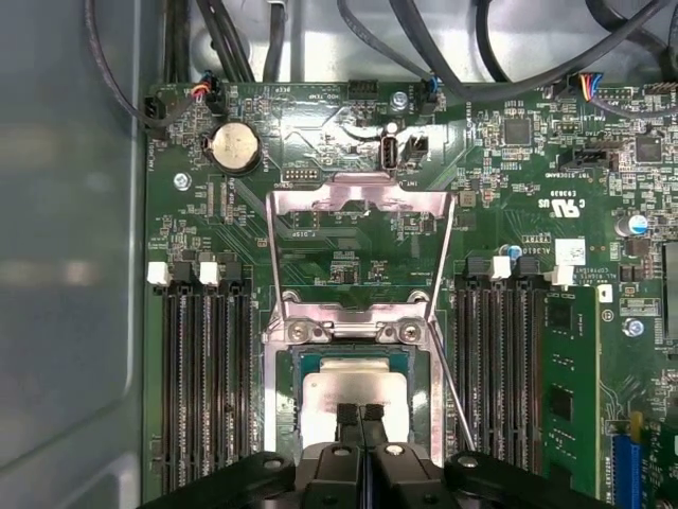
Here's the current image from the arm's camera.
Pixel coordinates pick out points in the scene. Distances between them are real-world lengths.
Going straight from the spot at pixel (75, 117) to the spot at pixel (618, 286) covers 22 cm.
The camera is separated from the spot at pixel (343, 338) by 18 cm.
Between the spot at pixel (75, 117) and the spot at pixel (618, 286), the nearer to the camera turns out to be the spot at pixel (75, 117).
In camera coordinates, the thin locking lever seen at (457, 401) has a depth of 18 cm.
The distance from the camera to the spot at pixel (301, 361) comes out to 17 cm.
Measured point to point, the thin locking lever seen at (457, 401) and the spot at pixel (381, 312) are 5 cm apart.
Along the camera's viewing axis, the spot at pixel (592, 39) is 20 cm out.
The picture puts the spot at pixel (381, 312) at a depth of 18 cm.
